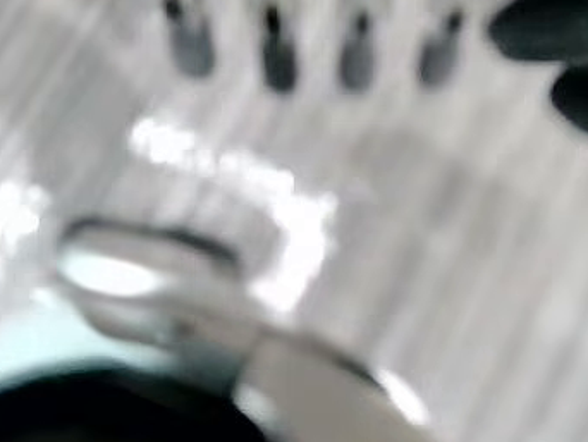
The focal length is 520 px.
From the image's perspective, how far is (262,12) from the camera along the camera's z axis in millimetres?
141

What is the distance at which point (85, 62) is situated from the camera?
539 mm

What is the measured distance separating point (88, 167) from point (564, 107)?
1.761 ft

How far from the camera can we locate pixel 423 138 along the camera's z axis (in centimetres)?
64.1

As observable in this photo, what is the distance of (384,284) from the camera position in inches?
25.65

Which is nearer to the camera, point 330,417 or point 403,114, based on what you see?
point 330,417

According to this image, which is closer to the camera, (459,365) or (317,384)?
(317,384)

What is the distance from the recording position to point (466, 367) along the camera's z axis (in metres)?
0.691

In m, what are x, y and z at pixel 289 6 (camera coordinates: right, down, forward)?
(-0.001, -0.059, 0.141)

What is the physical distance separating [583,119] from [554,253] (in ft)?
2.306

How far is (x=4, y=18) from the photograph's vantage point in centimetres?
51.8

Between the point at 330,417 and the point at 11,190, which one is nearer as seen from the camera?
the point at 330,417

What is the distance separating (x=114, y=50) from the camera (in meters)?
0.543

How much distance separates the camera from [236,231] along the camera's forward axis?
0.598 m

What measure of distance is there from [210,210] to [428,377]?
0.351 m

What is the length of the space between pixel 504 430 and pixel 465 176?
1.146 ft

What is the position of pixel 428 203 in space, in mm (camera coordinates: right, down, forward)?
(170, -22, 654)

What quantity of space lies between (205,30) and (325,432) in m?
0.139

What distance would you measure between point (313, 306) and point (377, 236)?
11.6cm

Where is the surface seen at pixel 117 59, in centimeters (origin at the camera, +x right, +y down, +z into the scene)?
(-18.7, -17.2, 54.5)

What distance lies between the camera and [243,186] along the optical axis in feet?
1.945
